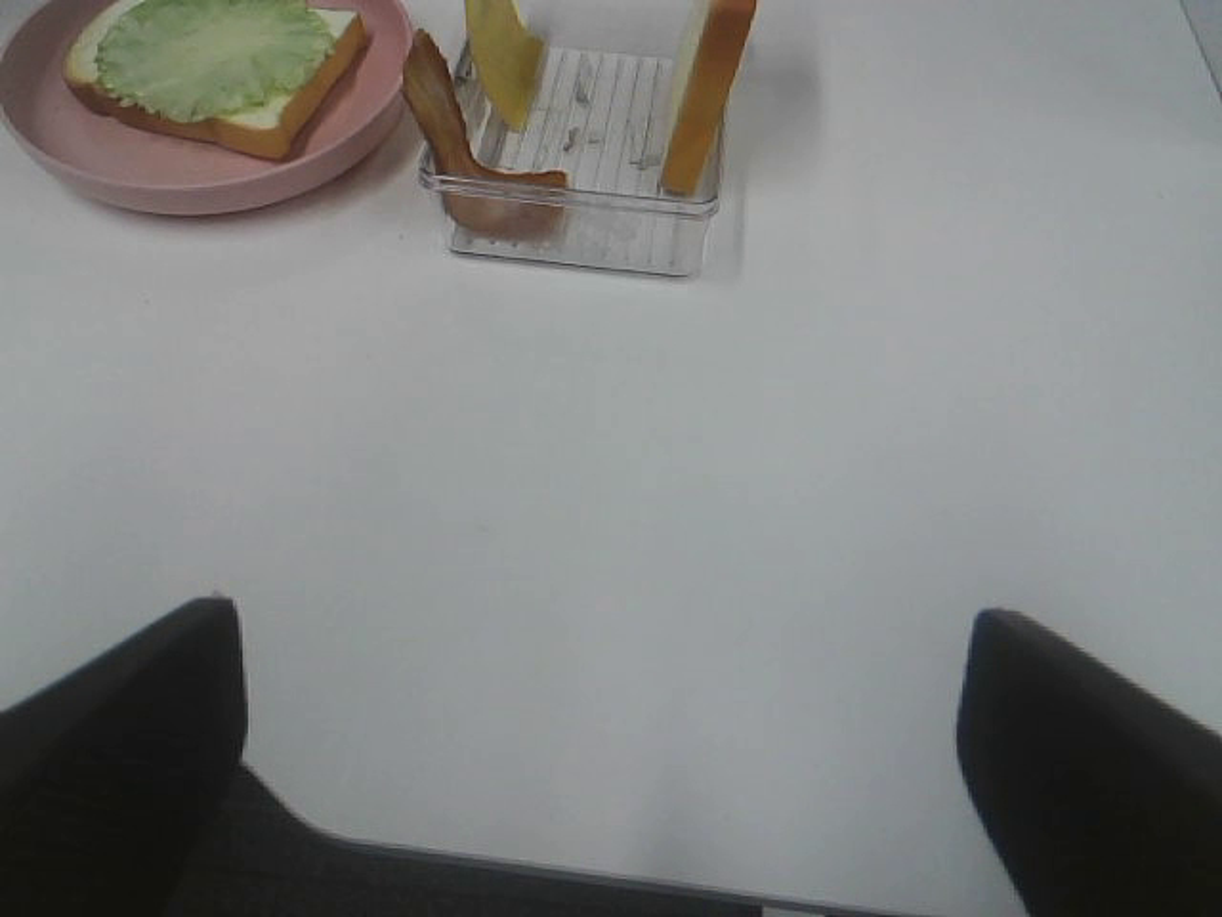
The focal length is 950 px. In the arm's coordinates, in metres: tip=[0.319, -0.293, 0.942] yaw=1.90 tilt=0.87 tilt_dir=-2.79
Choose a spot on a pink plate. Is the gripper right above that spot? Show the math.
Pink plate: at (138, 170)
Going straight down, the gripper lands at: (612, 846)
Gap right in the picture ≈ -0.230 m
Gap up in the picture ≈ 0.306 m
Picture right, in the arm's axes = (cos(yaw), sin(yaw)) = (cos(1.90), sin(1.90)) = (-0.323, 0.946)
Picture up, in the arm's axes = (-sin(yaw), cos(yaw)) = (-0.946, -0.323)
Move = gap right · picture right + gap up · picture up = -0.230 · (-0.323, 0.946) + 0.306 · (-0.946, -0.323) = (-0.215, -0.316) m
Goal = tip + move = (0.319, -0.293) + (-0.215, -0.316) = (0.104, -0.609) m
Length of the move = √((-0.215)² + (-0.316)²) = 0.382 m
Lined up (within 0.02 m)? 0.382 ≥ 0.02, so no
